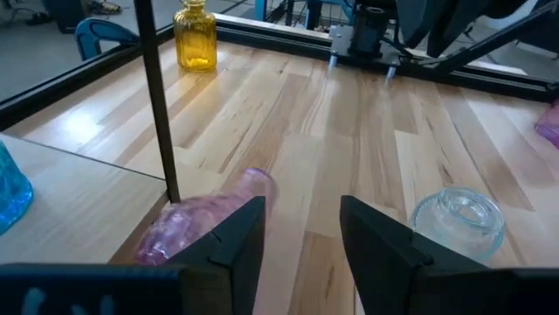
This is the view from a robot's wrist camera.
Q: Scanning the photo from left to right, which object comes up first: the yellow vase located at x=193, y=21 or the small teal vase located at x=16, y=189?
Options: the small teal vase | the yellow vase
A: the small teal vase
Q: Starting at the yellow vase located at x=193, y=21 in the picture, which horizontal direction leads away from the small teal vase located at x=16, y=189, left or right?
Options: right | left
A: right
Q: Dragging both straight at the camera, does the small teal vase located at x=16, y=189 reach it before the yellow vase located at x=193, y=21?
Options: no | yes
A: yes
Q: With only the camera's flash as light, would the yellow vase located at x=193, y=21 receive more flash light than the small teal vase located at x=16, y=189?
Options: yes | no
A: no
Q: To crop the yellow vase located at x=193, y=21 out of the photo while keeping the small teal vase located at x=16, y=189, which edge should you trim from: top or bottom?
Options: top | bottom
A: top
